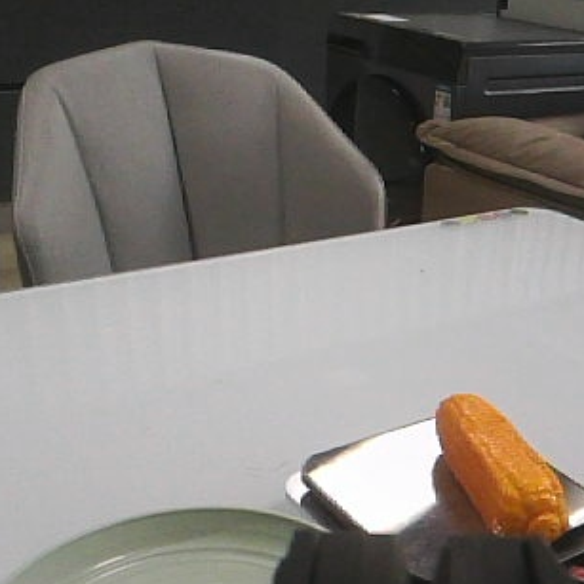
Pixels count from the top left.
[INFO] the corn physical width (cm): 4.5
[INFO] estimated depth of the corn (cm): 48.0
